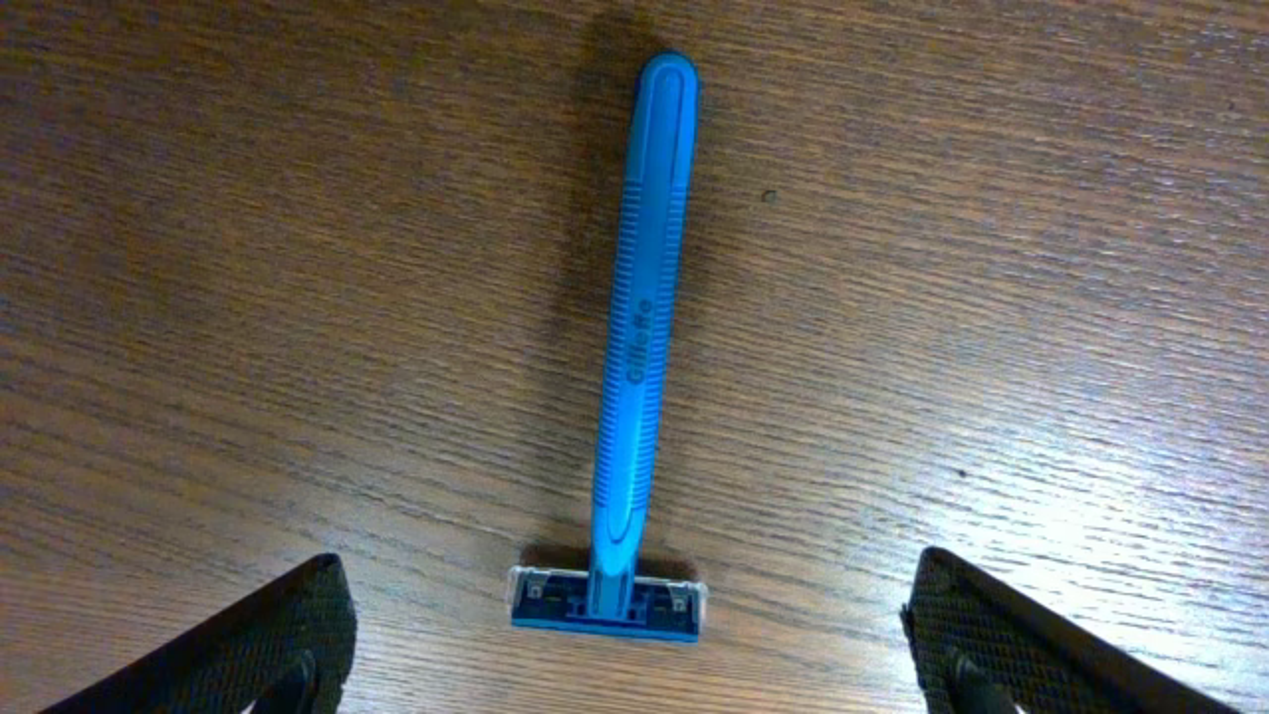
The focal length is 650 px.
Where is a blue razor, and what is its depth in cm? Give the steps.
Location: (605, 601)
Endpoints: (603, 634), (663, 54)
Size in pixels = sqrt((663 - 603)**2 + (634 - 54)**2) = 583 px
True size ~ 11.2 cm
Distance from the camera = focal length * true size / size in pixels = 650 * 11.2 / 583 = 12.5 cm
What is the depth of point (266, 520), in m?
0.142
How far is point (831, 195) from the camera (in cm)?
11.5
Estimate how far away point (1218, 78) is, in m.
0.107
